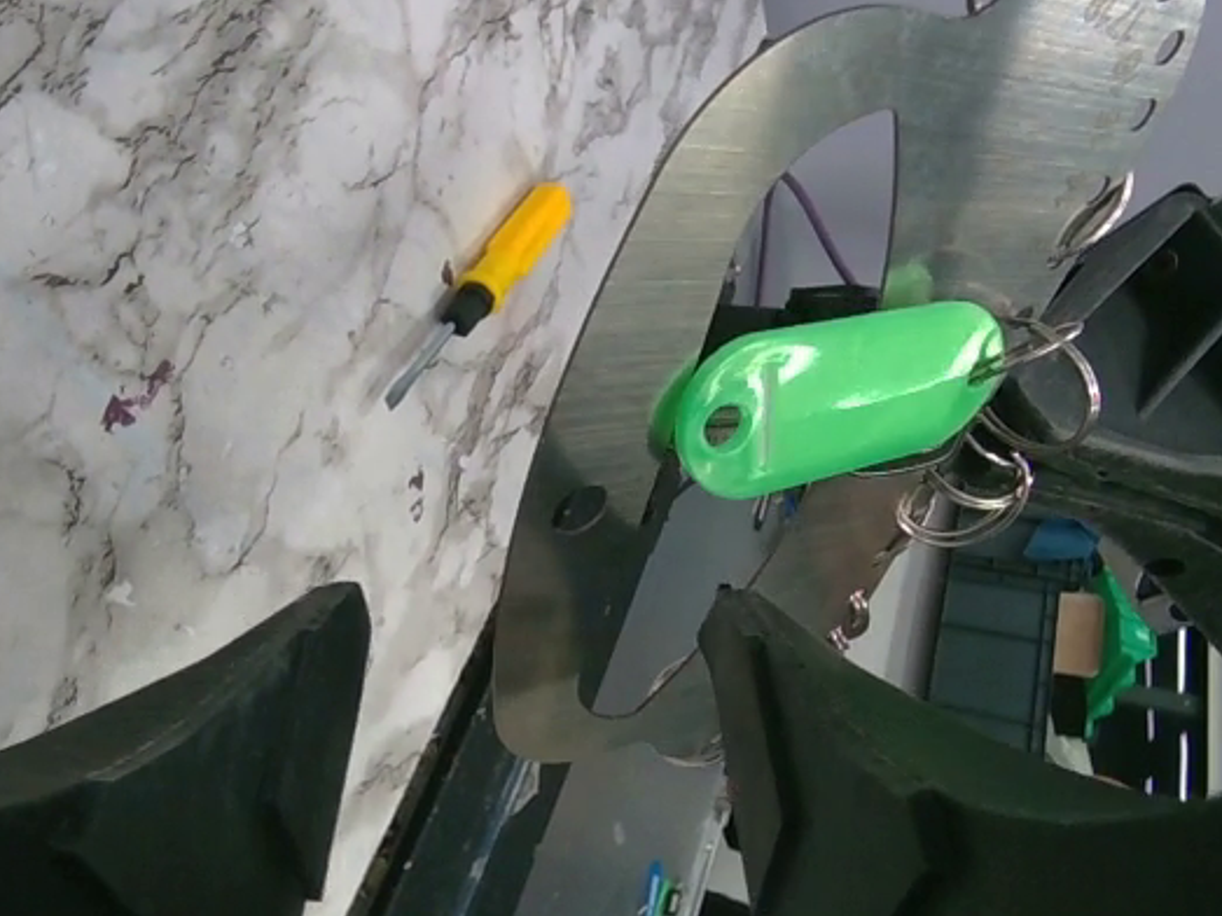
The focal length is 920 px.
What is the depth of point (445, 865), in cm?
41.8
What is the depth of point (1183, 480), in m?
0.165
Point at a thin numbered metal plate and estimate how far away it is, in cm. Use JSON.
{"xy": [1024, 101], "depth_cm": 14.2}
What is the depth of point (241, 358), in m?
0.260
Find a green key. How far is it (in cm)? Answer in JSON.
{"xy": [795, 405], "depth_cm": 14.0}
